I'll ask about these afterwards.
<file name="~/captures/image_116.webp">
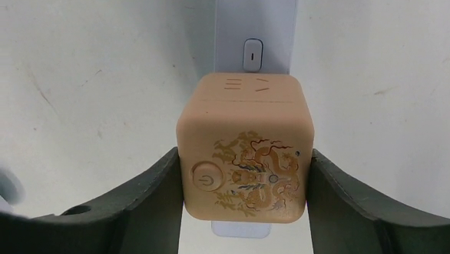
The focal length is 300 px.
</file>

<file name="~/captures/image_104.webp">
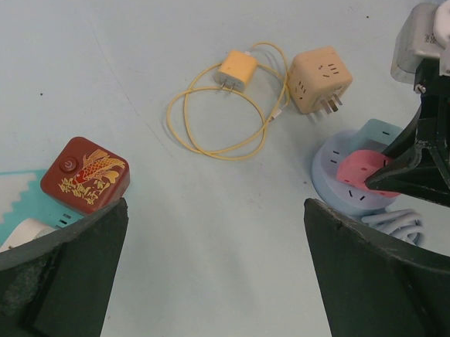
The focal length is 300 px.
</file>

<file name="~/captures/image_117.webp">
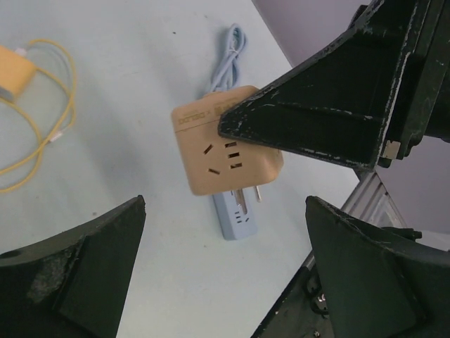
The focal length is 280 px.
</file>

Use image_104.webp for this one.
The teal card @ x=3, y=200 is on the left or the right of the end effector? left
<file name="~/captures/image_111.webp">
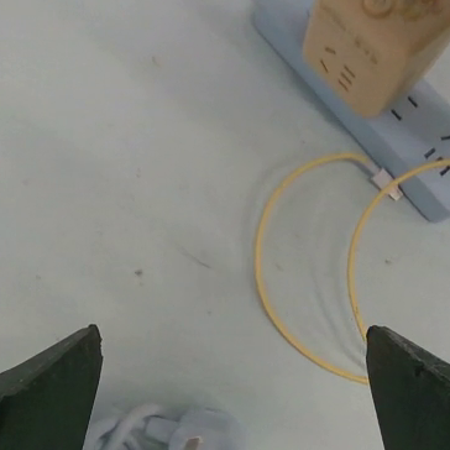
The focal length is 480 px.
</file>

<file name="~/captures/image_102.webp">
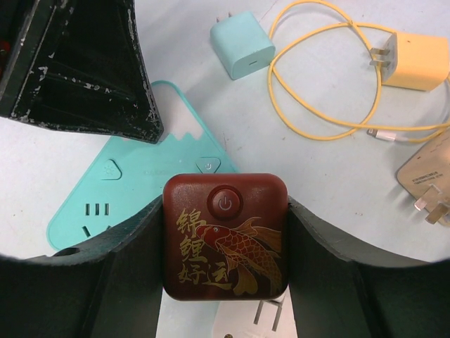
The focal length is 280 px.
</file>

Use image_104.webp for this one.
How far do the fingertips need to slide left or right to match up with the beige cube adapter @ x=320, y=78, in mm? 123 millimeters to the right
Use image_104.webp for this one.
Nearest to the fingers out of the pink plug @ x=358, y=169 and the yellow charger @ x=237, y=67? the pink plug
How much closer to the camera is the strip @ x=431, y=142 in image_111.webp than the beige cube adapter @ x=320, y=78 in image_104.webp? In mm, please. 89 millimeters
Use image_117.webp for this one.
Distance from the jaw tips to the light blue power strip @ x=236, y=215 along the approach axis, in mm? 113 millimeters
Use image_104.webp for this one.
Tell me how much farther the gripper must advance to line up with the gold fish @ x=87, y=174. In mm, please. 78 millimeters
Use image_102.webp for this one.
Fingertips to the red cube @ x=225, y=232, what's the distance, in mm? 24 millimeters
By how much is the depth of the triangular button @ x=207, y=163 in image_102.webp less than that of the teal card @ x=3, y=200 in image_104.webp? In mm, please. 144 millimeters
